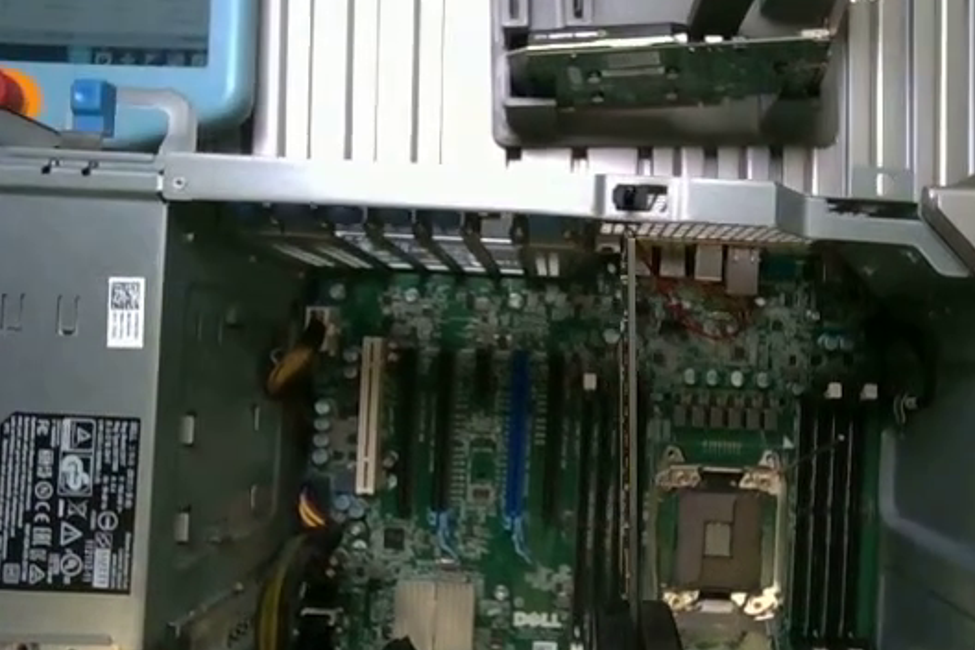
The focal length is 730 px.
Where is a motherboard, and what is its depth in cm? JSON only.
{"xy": [462, 471], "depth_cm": 41.2}
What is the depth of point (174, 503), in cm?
28.0
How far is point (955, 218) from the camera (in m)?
0.271
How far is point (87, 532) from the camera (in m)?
0.261
